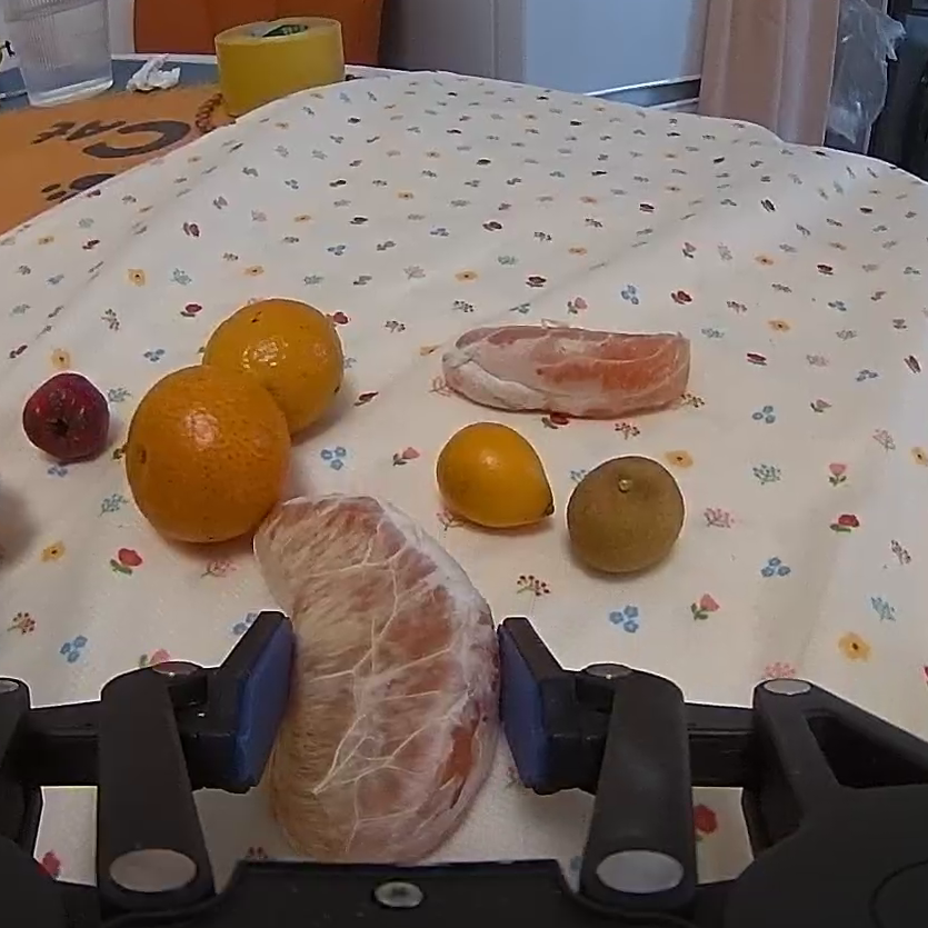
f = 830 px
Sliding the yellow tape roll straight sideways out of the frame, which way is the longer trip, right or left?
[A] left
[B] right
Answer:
B
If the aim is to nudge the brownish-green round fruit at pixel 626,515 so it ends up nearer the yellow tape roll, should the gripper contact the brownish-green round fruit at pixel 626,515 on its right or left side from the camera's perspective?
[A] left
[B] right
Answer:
B
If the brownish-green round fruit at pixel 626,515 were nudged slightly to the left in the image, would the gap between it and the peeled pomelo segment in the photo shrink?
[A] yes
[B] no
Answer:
A
